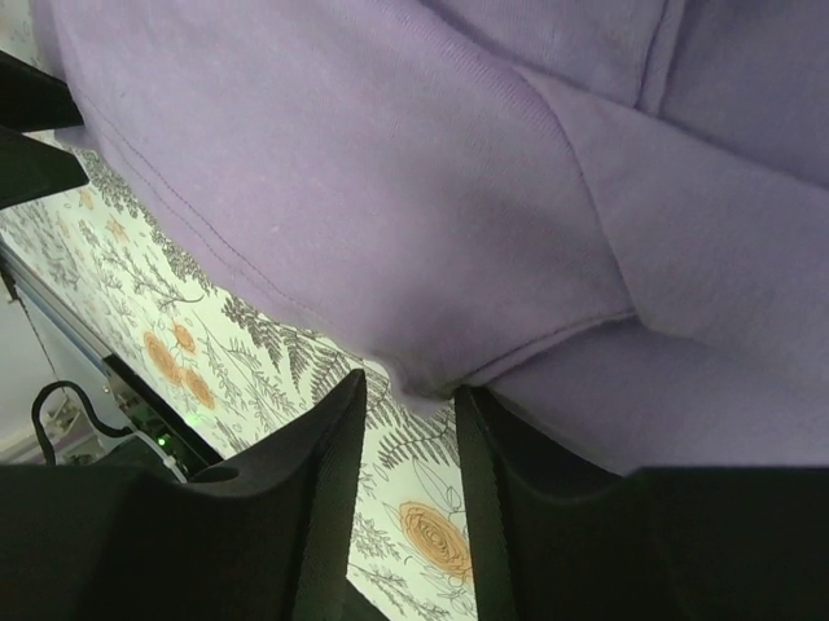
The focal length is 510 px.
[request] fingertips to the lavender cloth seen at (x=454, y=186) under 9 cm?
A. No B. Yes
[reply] B.
